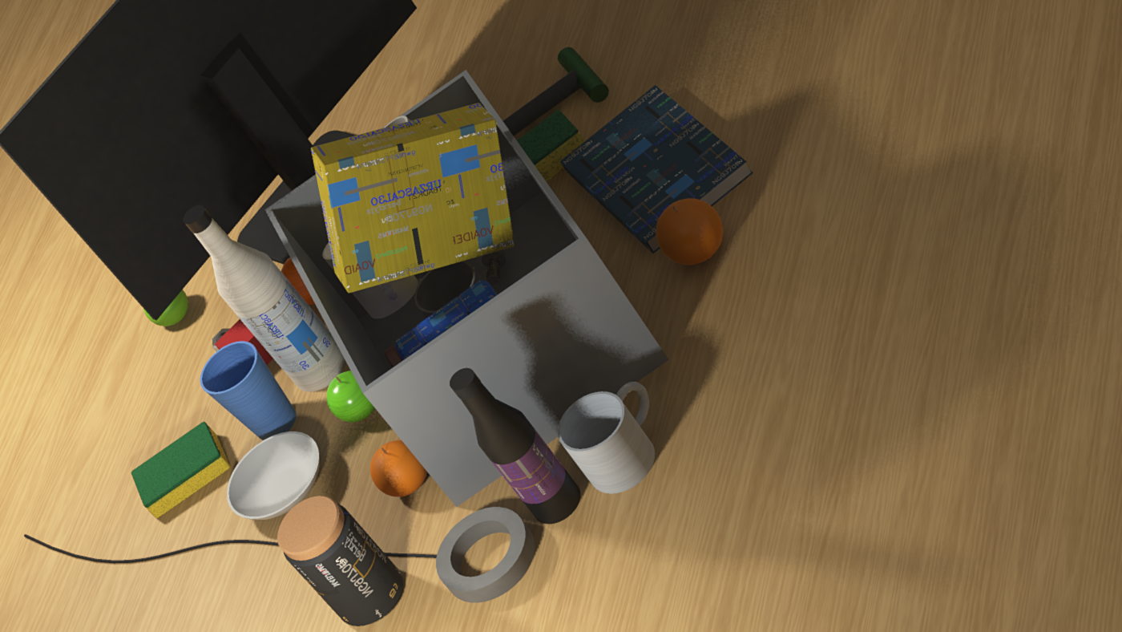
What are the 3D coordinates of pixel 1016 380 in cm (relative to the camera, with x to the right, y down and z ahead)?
(48.1, 6.8, 263.8)

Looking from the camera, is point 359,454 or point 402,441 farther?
point 359,454

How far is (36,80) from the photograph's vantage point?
3951 millimetres

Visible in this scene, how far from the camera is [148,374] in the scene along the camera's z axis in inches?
131.12

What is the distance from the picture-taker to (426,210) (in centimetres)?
289.7

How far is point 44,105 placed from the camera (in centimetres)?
305.8

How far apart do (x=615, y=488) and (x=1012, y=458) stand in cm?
46.2

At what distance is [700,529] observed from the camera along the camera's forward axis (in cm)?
270.6

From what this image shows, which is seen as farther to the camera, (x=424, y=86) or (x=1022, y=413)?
(x=424, y=86)

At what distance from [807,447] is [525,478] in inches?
12.28

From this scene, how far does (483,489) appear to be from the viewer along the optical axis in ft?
9.510

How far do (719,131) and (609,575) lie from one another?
66.1cm

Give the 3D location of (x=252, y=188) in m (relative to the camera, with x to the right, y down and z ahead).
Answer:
(-0.408, -0.169, 3.311)

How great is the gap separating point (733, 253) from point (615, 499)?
0.356 meters

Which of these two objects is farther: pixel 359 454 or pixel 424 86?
pixel 424 86

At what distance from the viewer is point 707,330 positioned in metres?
2.898

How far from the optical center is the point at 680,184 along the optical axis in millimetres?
3052
